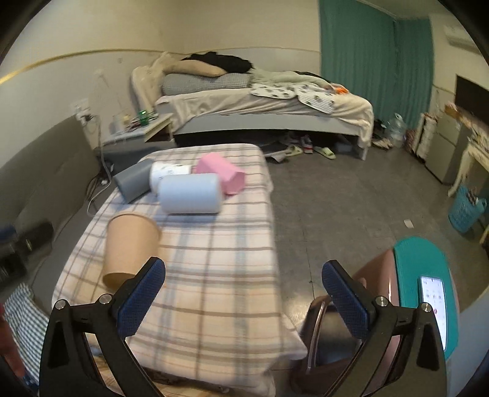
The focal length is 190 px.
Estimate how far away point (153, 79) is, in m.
1.335
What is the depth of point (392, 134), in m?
1.899
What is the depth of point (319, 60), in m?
2.091
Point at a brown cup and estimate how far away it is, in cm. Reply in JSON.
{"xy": [133, 234], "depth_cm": 20.2}
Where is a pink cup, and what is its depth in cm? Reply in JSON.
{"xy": [231, 175], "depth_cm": 33.9}
